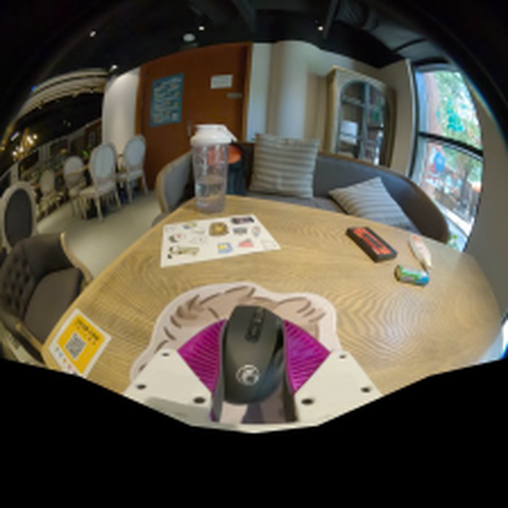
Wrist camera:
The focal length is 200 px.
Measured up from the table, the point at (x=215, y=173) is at 107 millimeters.
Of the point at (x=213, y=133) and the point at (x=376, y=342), the point at (x=376, y=342) is lower.
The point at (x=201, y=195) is 51 millimeters above the table.
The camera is 208 millimeters above the table.
